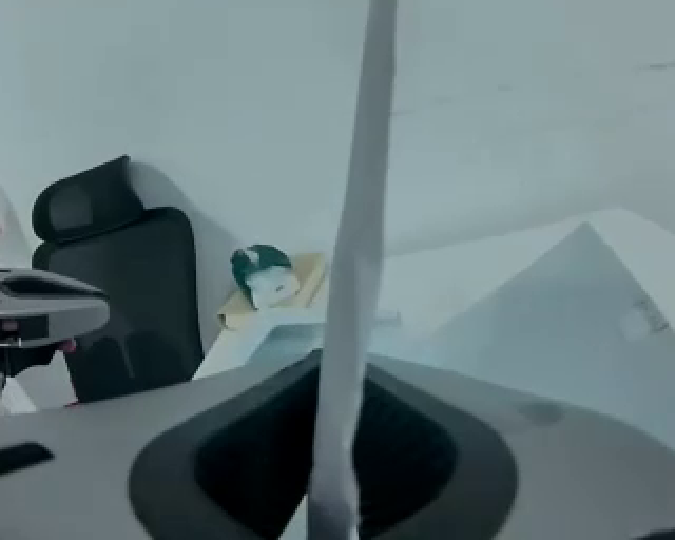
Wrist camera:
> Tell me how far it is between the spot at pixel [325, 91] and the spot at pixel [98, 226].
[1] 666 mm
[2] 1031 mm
1
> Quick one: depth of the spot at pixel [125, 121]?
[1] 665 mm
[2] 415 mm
1
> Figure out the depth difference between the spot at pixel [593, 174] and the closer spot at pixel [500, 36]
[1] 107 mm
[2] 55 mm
1
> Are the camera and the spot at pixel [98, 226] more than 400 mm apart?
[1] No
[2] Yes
2
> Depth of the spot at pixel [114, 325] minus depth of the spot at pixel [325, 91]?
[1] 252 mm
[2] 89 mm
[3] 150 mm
3
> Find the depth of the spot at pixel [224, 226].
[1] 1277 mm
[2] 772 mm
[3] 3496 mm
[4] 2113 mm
2
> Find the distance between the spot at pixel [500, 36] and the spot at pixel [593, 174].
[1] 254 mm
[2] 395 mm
2
